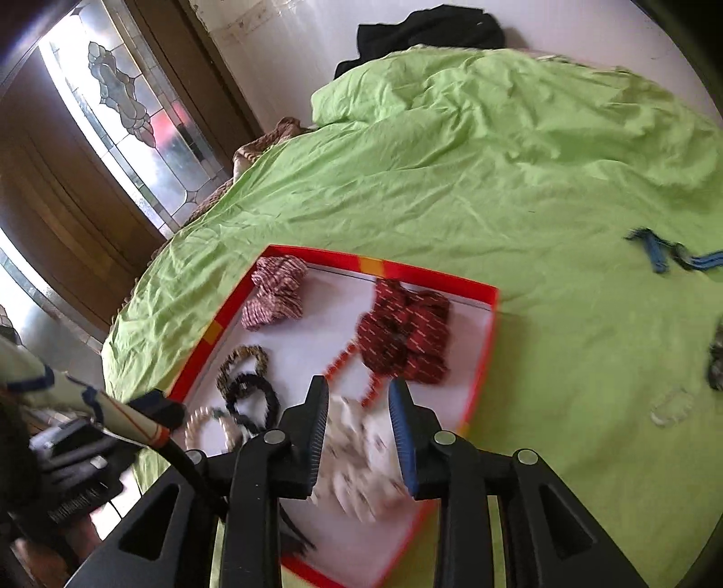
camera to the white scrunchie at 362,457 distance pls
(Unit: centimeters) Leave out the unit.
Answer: 16.2
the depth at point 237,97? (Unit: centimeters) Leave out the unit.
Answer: 78.7
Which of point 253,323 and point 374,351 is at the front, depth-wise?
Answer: point 374,351
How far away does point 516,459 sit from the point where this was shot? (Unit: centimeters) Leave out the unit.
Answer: 6.6
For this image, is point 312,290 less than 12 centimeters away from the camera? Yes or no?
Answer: no
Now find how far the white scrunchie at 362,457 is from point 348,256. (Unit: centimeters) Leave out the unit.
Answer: 18.7
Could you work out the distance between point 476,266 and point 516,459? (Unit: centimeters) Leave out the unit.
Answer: 22.1
